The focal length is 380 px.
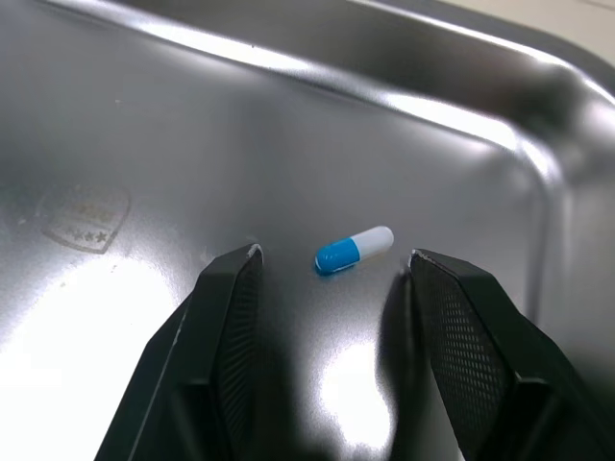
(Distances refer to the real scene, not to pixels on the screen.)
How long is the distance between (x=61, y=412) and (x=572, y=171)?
0.496 ft

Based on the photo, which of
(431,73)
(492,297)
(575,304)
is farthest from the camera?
(431,73)

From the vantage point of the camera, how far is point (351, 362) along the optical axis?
96 mm

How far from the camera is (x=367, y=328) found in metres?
0.10

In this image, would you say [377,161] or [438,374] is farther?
[377,161]

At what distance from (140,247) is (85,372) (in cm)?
3.4

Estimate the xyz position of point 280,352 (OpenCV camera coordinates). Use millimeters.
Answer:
(-7, 31, 96)

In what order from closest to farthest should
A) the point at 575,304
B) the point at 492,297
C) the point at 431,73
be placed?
the point at 492,297
the point at 575,304
the point at 431,73

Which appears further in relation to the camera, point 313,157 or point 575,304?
point 313,157

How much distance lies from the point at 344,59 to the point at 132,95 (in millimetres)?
72

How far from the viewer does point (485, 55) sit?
0.368ft

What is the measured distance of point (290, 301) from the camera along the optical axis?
0.332ft

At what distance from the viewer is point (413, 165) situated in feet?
0.40

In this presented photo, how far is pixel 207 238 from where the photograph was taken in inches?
4.20

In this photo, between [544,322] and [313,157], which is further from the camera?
[313,157]

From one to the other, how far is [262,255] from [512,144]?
0.09 metres

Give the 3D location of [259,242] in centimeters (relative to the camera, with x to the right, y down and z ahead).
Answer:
(-1.4, 0.3, 10.7)

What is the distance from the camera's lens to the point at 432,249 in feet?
0.36

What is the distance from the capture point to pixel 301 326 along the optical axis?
0.10 metres

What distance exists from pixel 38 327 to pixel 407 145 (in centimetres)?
11.9

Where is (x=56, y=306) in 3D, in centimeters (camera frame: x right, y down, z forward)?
(-6.5, 1.9, 9.6)

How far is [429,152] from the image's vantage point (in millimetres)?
126

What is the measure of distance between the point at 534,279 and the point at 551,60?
0.213ft
